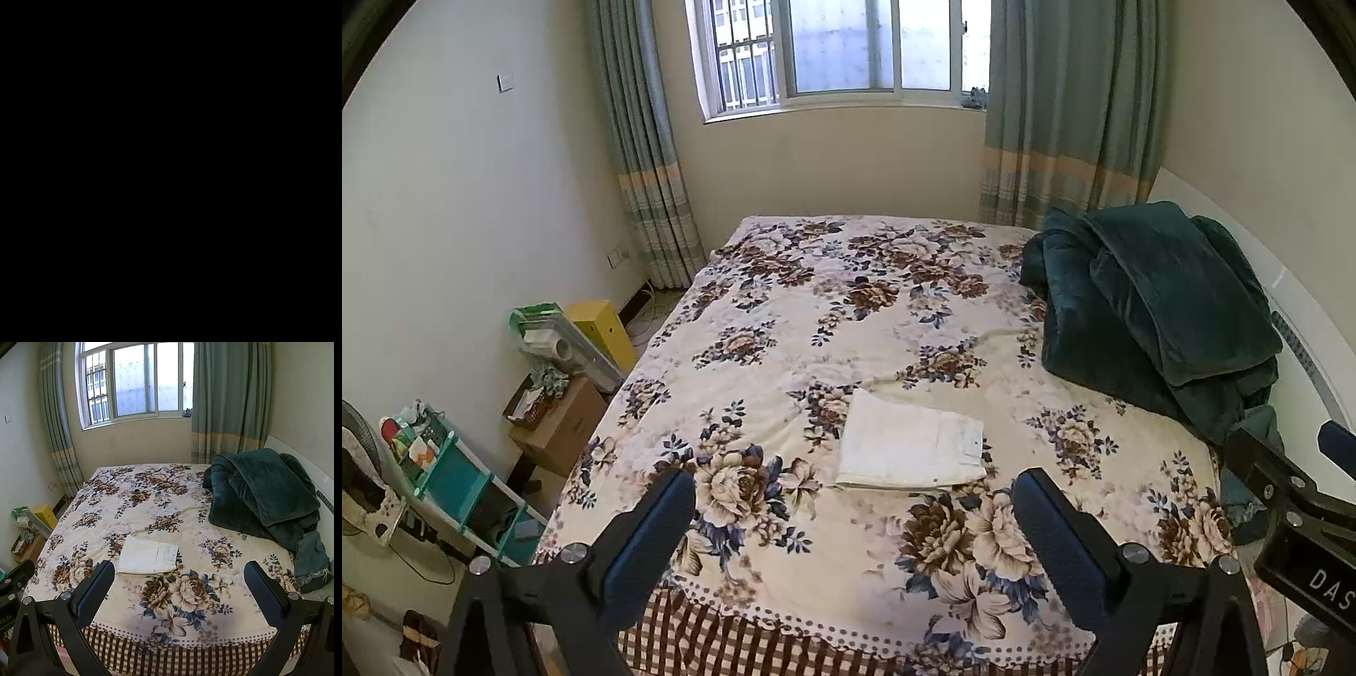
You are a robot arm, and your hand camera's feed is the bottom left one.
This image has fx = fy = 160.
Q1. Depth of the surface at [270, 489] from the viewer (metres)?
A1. 0.729m.

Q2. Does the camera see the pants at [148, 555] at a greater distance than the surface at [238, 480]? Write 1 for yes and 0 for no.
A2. 0

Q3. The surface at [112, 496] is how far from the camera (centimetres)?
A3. 122.9cm.

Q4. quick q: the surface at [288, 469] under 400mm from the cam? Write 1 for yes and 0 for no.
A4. 0

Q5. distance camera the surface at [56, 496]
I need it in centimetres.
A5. 188.7cm.

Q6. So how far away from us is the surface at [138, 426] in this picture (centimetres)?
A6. 157.8cm.

